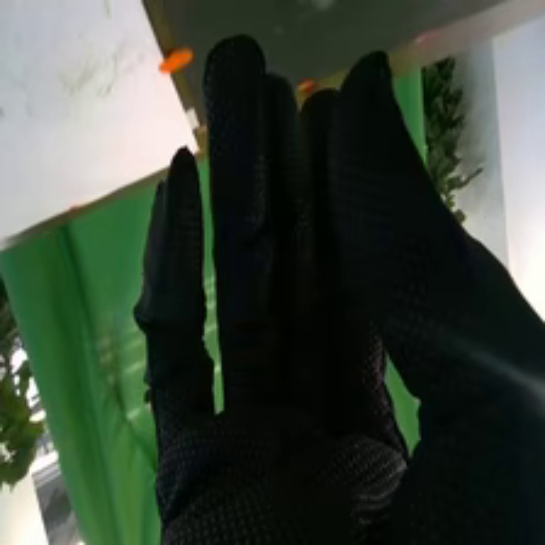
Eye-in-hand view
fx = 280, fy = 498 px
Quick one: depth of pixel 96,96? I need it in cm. 17.3
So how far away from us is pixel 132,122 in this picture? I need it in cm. 22.1
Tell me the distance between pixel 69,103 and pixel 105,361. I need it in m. 1.238
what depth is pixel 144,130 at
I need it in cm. 24.2
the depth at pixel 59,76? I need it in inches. 5.8
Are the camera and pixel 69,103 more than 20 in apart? No
